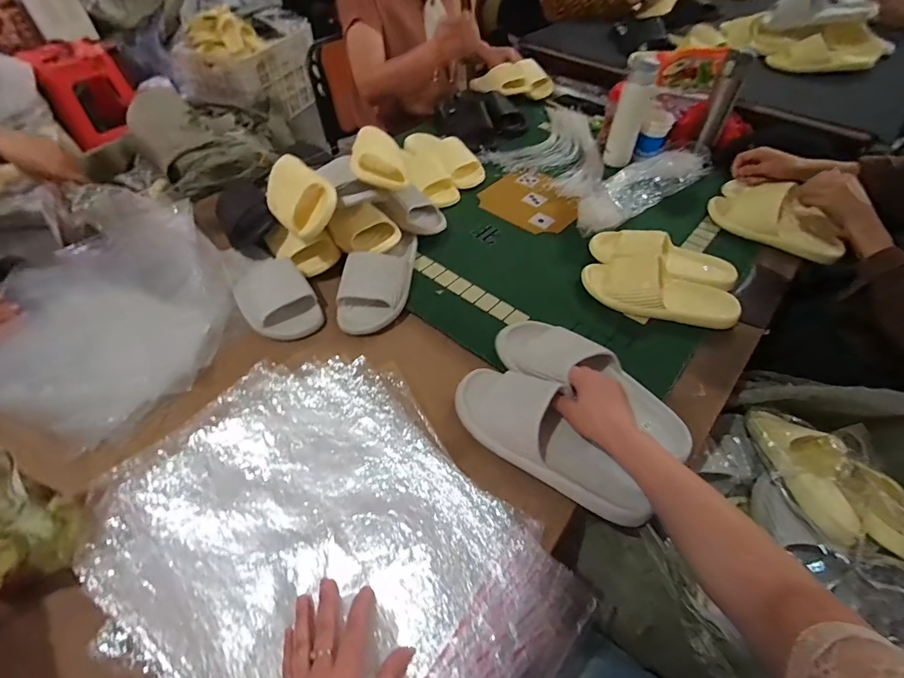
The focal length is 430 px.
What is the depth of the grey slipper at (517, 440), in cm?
54.9
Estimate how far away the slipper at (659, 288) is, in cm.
72.2
